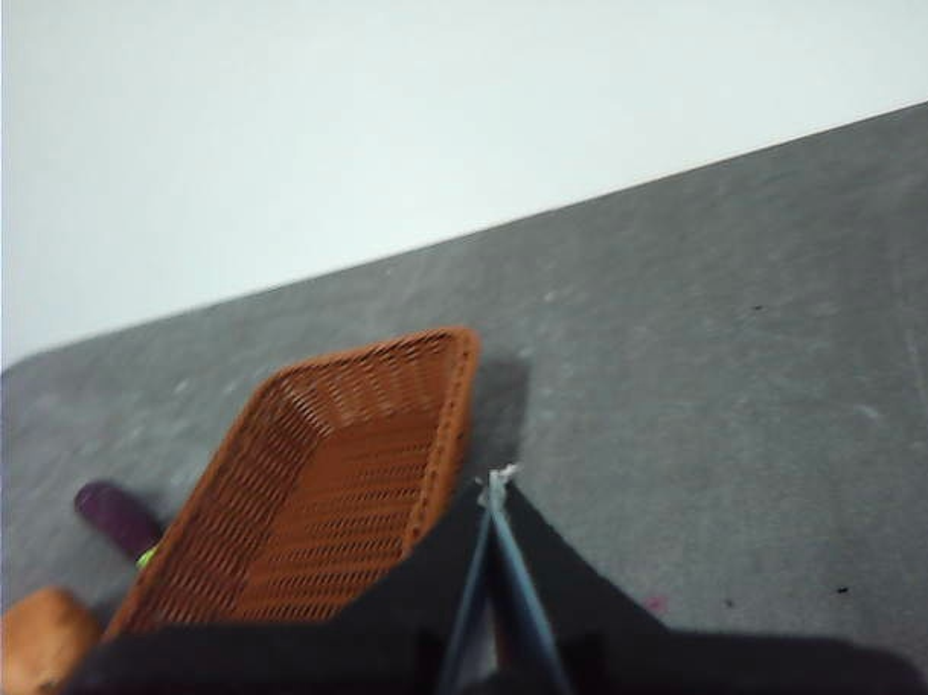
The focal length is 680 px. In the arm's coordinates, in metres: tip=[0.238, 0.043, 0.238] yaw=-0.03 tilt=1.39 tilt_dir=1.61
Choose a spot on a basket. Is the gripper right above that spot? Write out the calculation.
Basket: at (322, 488)
Going straight down, the gripper lands: below the picture
Gap right in the picture ≈ -0.203 m
Gap up in the picture ≈ 0.276 m
Picture right, in the arm's axes = (cos(yaw), sin(yaw)) = (cos(-0.03), sin(-0.03)) = (1.000, -0.030)
Picture up, in the arm's axes = (-sin(yaw), cos(yaw)) = (0.030, 1.000)
Move = gap right × picture right + gap up × picture up = -0.203 × (1.000, -0.030) + 0.276 × (0.030, 1.000) = (-0.195, 0.282) m
New position = tip + move = (0.238, 0.043) + (-0.195, 0.282) = (0.043, 0.325) m
Distance to move = √((-0.195)² + 0.282²) = 0.343 m
Lined up (within 0.02 m)? 0.343 ≥ 0.02, so no
